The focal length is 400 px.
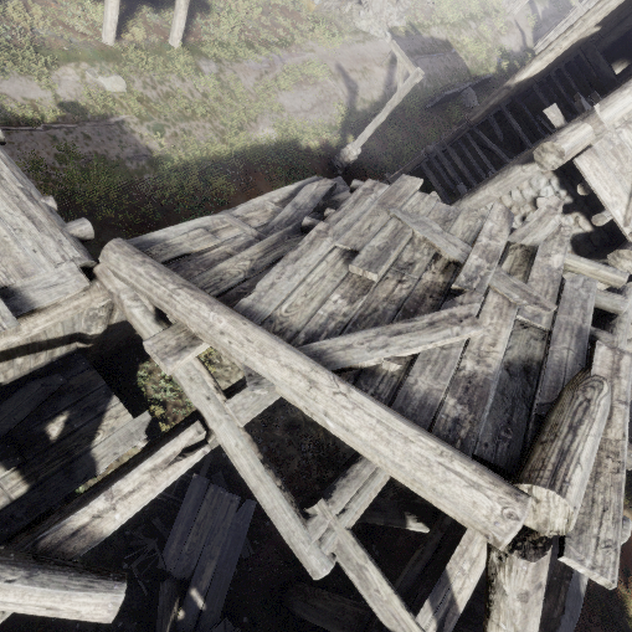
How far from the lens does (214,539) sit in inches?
300

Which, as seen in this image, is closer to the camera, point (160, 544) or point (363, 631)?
point (363, 631)

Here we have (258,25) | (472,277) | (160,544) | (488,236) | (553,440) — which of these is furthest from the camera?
(258,25)

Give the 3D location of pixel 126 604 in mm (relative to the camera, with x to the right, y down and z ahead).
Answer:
(-3569, 5412, 6965)

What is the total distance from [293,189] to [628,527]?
6.48 meters

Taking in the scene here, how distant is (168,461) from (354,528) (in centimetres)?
695

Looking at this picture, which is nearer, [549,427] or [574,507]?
[574,507]

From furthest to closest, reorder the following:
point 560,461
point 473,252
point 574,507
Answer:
point 473,252
point 560,461
point 574,507

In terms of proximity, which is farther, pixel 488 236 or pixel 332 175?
pixel 332 175

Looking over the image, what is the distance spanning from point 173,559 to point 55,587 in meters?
4.86

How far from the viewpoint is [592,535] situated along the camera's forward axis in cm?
304

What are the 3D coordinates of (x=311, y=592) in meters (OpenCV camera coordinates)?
(-0.10, 5.37, 7.33)

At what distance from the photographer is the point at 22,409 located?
615 centimetres

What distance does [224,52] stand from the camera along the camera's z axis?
16.4 metres

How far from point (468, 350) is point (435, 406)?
2.90 feet

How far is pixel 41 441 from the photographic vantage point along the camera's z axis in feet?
20.5

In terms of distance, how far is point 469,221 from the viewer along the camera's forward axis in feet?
20.0

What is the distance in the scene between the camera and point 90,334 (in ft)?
20.9

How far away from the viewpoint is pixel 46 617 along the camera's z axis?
21.0ft

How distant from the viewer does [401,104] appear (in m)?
22.9

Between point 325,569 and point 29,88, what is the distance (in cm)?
1404

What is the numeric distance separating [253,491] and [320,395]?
2291 mm

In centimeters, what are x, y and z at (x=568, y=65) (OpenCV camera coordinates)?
(906, -898, 1537)
